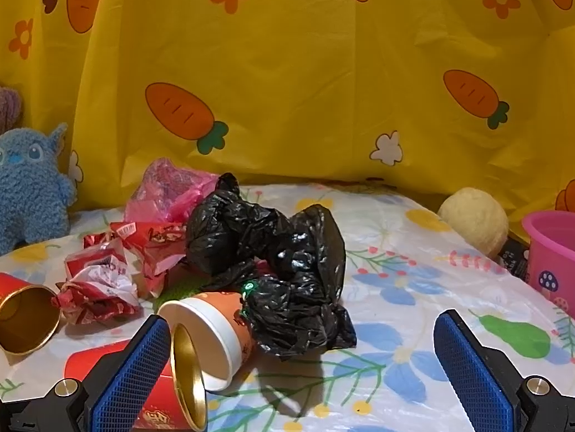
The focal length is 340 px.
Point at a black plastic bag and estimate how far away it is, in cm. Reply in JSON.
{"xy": [293, 309], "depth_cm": 22.4}
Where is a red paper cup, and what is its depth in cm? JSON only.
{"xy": [21, 316], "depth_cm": 25.9}
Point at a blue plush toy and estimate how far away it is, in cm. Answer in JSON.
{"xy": [18, 201], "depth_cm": 36.4}
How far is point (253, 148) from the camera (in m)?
0.569
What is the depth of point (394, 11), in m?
0.514
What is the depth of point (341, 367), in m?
0.256
